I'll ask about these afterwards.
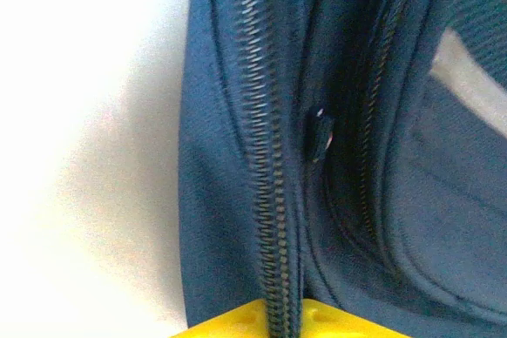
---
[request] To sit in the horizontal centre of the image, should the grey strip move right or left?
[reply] Left
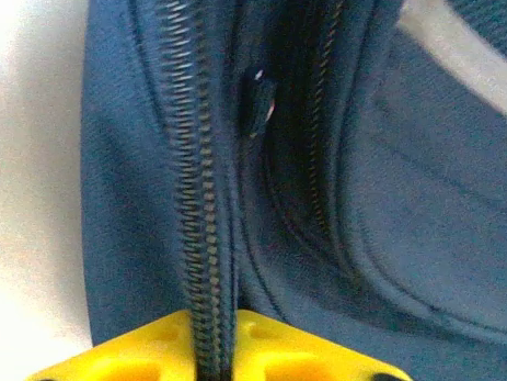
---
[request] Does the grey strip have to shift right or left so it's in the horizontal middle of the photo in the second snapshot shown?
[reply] Left
